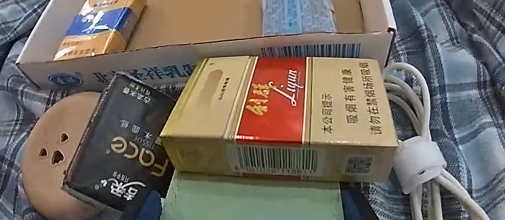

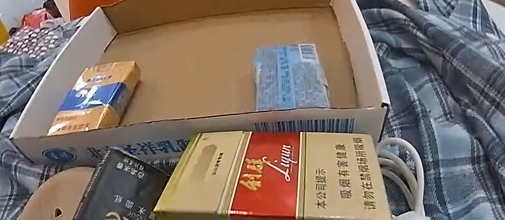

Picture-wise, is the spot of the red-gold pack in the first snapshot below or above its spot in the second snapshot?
above

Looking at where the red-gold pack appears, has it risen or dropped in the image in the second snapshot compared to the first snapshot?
dropped

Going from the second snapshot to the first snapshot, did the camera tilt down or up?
down

